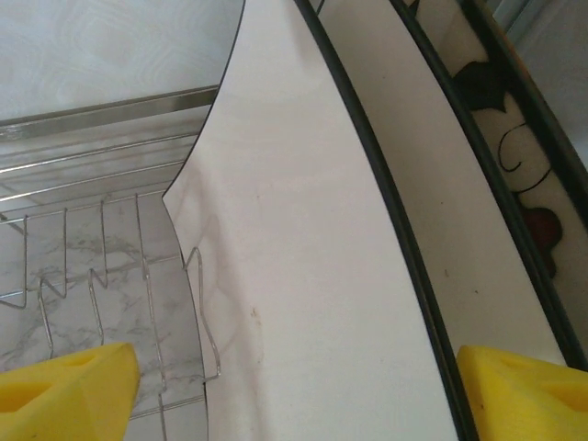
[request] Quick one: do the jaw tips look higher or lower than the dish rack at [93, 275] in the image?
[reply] Lower.
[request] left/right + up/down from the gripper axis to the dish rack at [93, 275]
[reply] Left 17.4 cm, then down 9.6 cm.
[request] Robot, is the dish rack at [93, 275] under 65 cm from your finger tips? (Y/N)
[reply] Y.
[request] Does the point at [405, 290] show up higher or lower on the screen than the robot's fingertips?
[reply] Higher.
